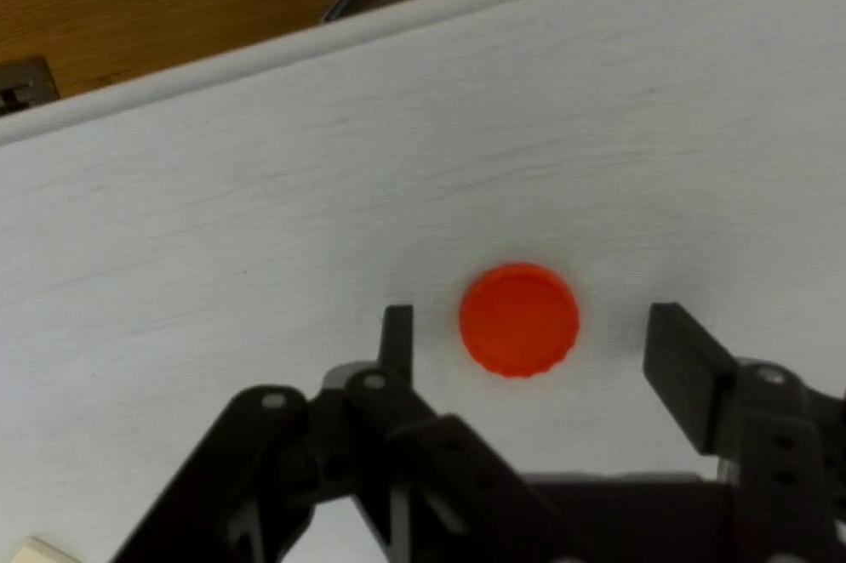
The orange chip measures 3.3 cm across.
